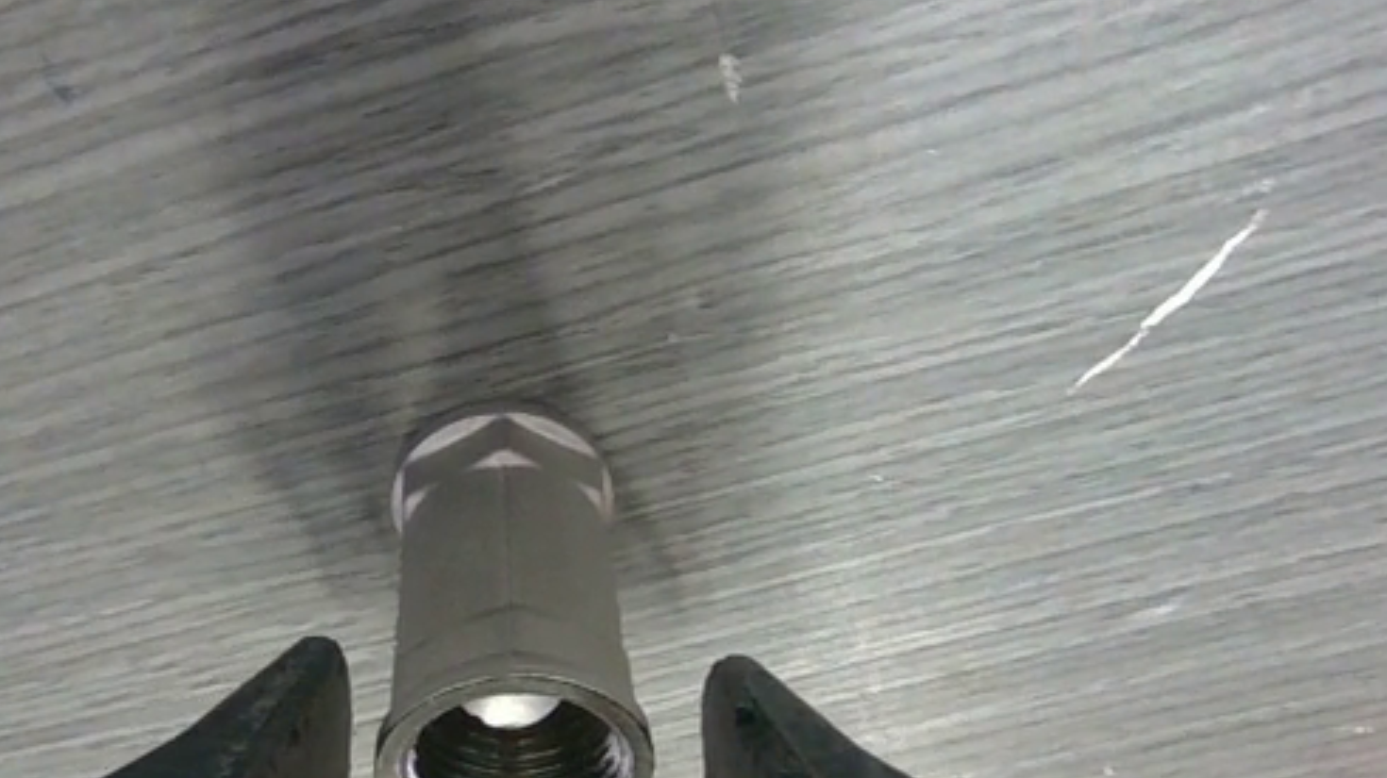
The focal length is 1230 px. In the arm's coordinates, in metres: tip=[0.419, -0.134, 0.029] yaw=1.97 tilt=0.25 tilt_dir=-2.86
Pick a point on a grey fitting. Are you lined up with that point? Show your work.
Grey fitting: at (516, 748)
Spot straight below the gripper: (515, 613)
Offset right in the picture: about 0.000 m
Offset up in the picture: about 0.012 m (measured in the arm's xy plane; from this camera angle, the point appears below the landing spot)
Picture right, in the arm's axes = (cos(yaw), sin(yaw)) = (cos(1.97), sin(1.97)) = (-0.389, 0.921)
Picture up, in the arm's axes = (-sin(yaw), cos(yaw)) = (-0.921, -0.389)
Move = offset right * picture right + offset up * picture up = 0.000 * (-0.389, 0.921) + 0.012 * (-0.921, -0.389) = (-0.011, -0.005) m
Target = tip + move = (0.419, -0.134) + (-0.011, -0.005) = (0.408, -0.139) m
Distance to move = sqrt((-0.011)^2 + (-0.005)^2) = 0.012 m
Lined up (within 0.02 m)? 0.012 < 0.02, so yes
